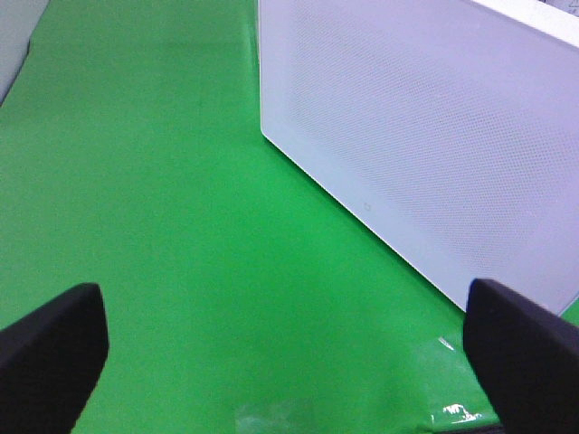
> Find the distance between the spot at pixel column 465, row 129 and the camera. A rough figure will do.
30 cm or so.
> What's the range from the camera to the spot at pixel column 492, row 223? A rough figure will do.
Maybe 32 cm.
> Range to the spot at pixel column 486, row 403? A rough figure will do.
Depth: 35 cm.
